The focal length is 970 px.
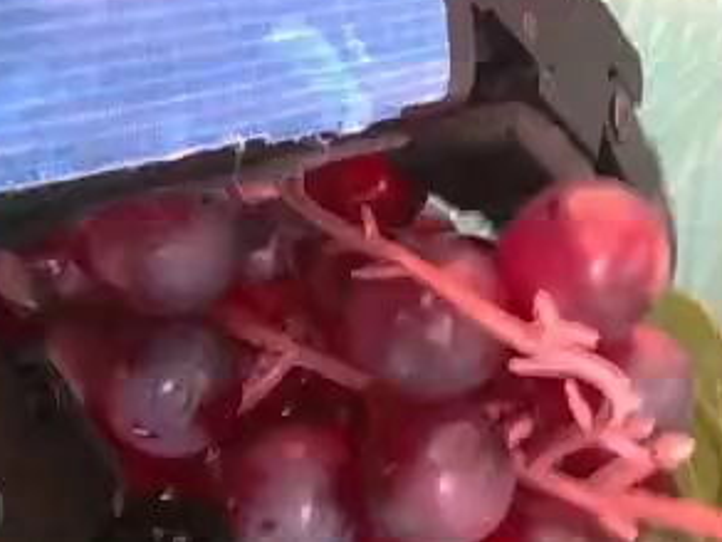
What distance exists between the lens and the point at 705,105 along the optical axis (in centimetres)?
26.8

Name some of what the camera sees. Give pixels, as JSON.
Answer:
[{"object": "grapes", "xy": [441, 434]}]

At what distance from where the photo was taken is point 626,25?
0.973 ft

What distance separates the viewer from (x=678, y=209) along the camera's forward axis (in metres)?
0.244

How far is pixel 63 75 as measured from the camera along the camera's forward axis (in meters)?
0.055
